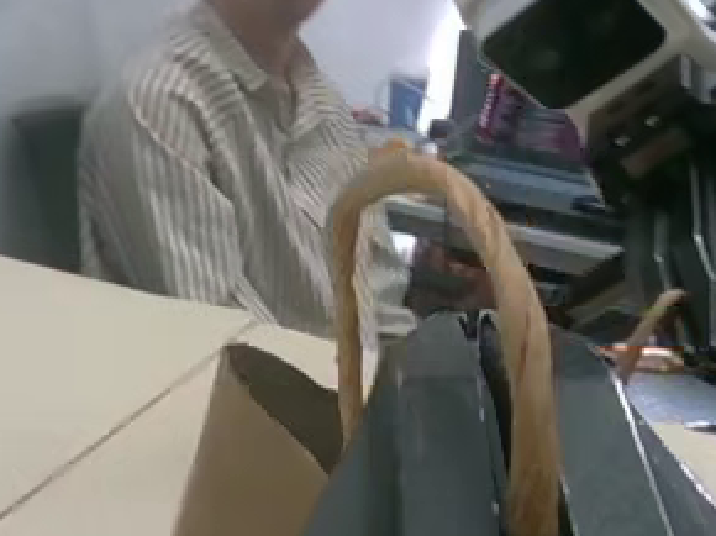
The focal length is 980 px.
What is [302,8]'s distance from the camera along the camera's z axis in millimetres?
1076

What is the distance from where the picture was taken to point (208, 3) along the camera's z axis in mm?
1105

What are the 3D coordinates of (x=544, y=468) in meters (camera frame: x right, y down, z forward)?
(0.012, 0.014, 0.066)

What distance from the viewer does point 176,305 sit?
2.486 feet

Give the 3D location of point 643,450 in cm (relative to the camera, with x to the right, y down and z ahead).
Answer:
(2.1, 1.3, 7.1)

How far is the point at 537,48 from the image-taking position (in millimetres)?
258

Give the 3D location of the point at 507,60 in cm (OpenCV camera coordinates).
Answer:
(3.9, -5.5, 26.0)

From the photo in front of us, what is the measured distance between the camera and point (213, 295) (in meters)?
0.99

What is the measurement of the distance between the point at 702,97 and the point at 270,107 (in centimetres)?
88.9

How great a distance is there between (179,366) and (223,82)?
50.7cm

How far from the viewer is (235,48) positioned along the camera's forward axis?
108.4cm

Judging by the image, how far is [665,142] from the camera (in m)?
0.27

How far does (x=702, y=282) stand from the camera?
247 mm

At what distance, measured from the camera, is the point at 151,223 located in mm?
989
